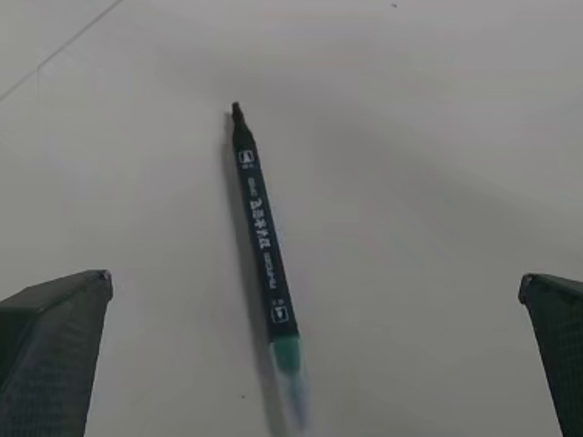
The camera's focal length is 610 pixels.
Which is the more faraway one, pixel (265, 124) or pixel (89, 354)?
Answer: It's pixel (265, 124).
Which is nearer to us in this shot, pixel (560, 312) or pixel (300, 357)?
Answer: Pixel (560, 312) is closest.
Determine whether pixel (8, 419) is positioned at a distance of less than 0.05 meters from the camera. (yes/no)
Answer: no
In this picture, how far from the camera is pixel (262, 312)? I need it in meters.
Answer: Maybe 0.197 meters.
